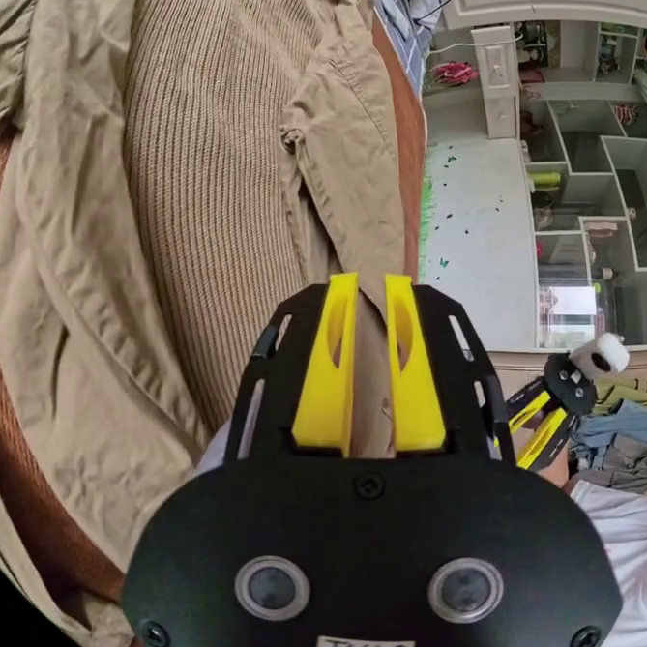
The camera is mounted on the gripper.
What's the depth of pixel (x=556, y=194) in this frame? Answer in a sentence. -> The camera is 1.67 m from pixel (x=556, y=194).
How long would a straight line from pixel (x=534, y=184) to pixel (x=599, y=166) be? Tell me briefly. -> About 0.69 m apart.
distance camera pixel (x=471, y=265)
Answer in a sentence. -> It's 1.92 m away.
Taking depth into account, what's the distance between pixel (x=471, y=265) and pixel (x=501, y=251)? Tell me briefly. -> Around 0.27 m, point to point.
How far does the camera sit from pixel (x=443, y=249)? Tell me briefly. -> 2.05 m or so.
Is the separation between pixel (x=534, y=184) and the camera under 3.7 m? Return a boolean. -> True
